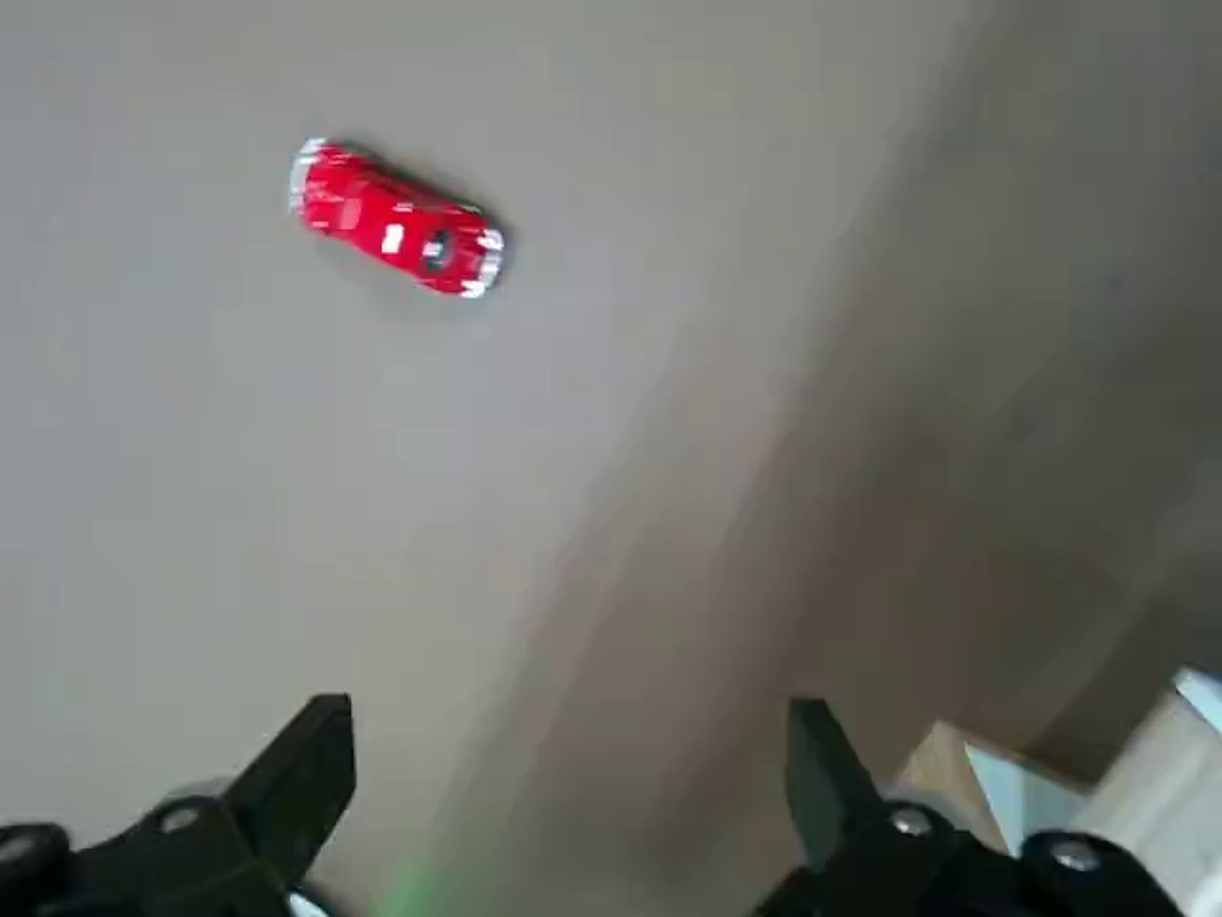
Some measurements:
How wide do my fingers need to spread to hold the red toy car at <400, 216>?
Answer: 4.8 centimeters.
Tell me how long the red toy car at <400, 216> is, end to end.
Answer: 12.9 centimeters.
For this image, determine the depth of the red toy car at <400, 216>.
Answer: 37.4 centimeters.
